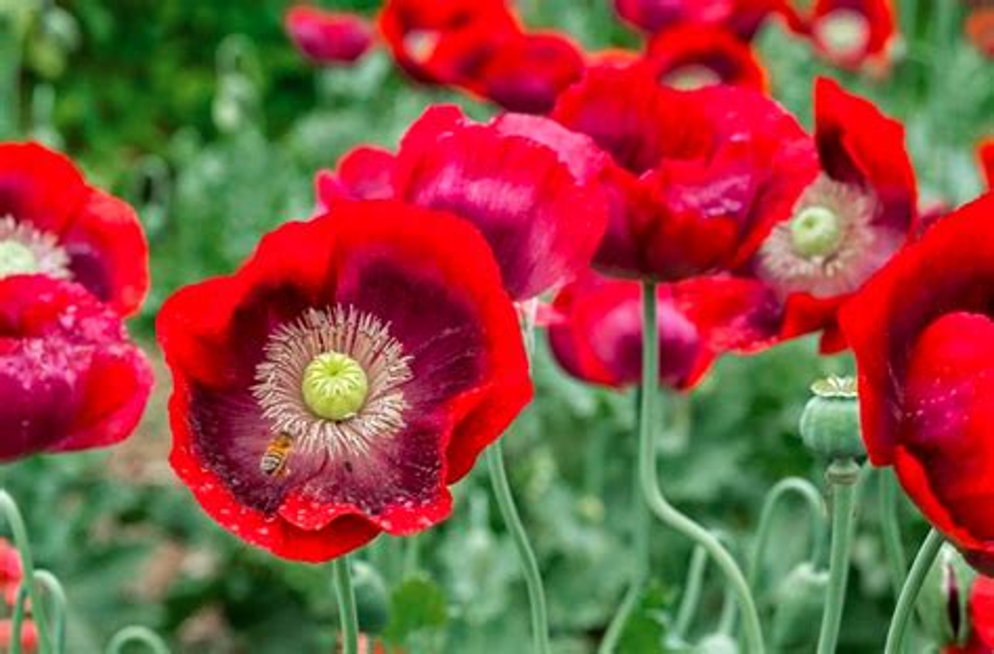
Q: The spot at [24, 311] is how far from the camera? Use mm.
A: 947 millimetres
Q: Estimate the distance from the camera to the red poppy flower seen at [342, 378]. Use mm.
A: 888 millimetres
Q: Work out how far the green seed pod seen at [833, 420] is from the camera's viewpoint. Use mm.
A: 893 millimetres
Q: Please tell me the depth of the spot at [349, 235] as seen from the camera. Use mm.
A: 865 millimetres
